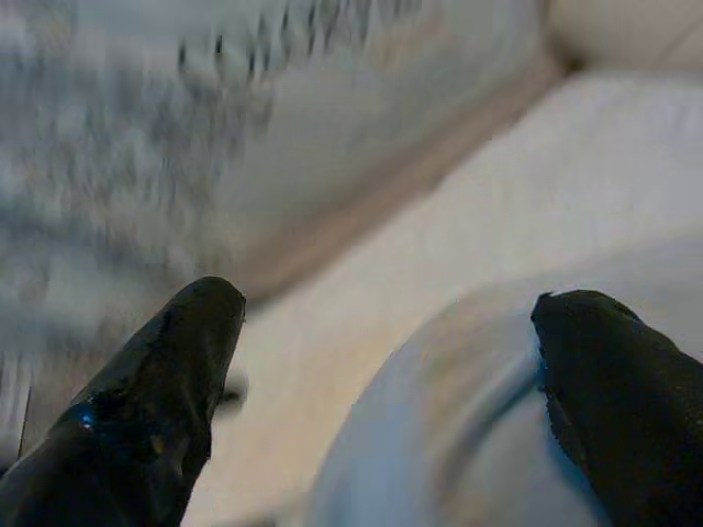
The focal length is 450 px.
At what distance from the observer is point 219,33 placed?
486 mm

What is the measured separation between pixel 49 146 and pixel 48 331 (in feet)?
0.587

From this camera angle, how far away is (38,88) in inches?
15.49

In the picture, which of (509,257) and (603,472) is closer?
(603,472)

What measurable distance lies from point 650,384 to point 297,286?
1.671ft

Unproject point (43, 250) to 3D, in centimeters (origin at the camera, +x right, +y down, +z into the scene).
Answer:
(-29.3, -0.7, 41.8)

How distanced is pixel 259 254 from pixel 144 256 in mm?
142

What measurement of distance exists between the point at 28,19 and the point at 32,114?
7.9 cm

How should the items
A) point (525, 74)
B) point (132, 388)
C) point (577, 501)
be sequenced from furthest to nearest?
point (525, 74)
point (577, 501)
point (132, 388)

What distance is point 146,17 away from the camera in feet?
1.433

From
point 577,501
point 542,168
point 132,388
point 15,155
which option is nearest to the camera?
point 132,388

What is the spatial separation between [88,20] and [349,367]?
0.410 m

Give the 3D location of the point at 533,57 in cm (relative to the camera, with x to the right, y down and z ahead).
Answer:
(36.3, -40.4, 88.7)

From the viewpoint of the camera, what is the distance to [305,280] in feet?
1.863

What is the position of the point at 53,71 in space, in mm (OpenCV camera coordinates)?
(-270, -169, 398)

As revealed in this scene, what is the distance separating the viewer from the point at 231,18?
19.31 inches

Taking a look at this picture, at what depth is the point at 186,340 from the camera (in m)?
0.077

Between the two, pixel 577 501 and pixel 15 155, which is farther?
pixel 15 155

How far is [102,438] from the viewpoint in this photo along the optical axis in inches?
2.27

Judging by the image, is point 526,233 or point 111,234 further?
point 526,233

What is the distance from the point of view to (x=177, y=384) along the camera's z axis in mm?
70

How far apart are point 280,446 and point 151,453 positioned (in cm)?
36.4

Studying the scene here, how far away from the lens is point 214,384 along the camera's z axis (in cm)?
8.2
